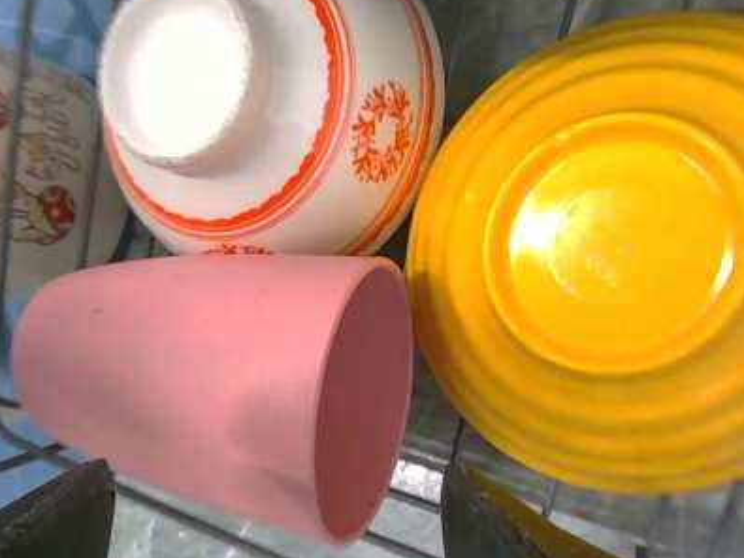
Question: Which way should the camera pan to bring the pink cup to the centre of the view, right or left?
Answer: left

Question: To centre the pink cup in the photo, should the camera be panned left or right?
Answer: left

